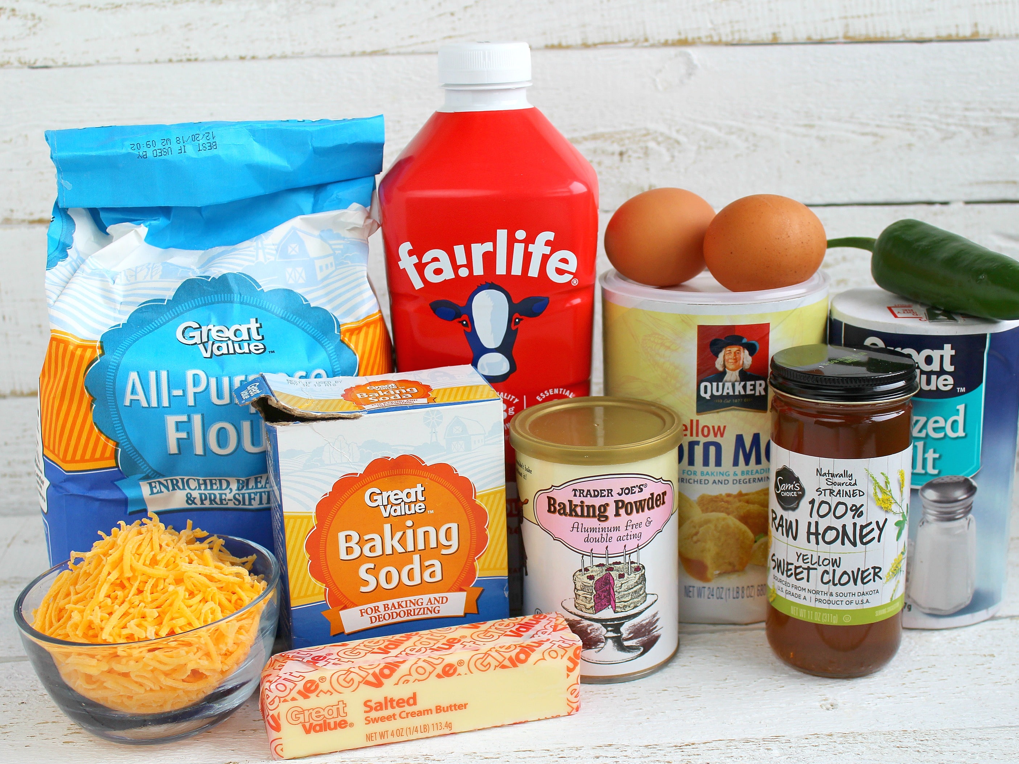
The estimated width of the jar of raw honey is 5.4 cm.
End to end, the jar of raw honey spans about 12.9 cm.
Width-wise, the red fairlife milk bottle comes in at 8.8 cm.
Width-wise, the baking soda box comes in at 9.3 cm.
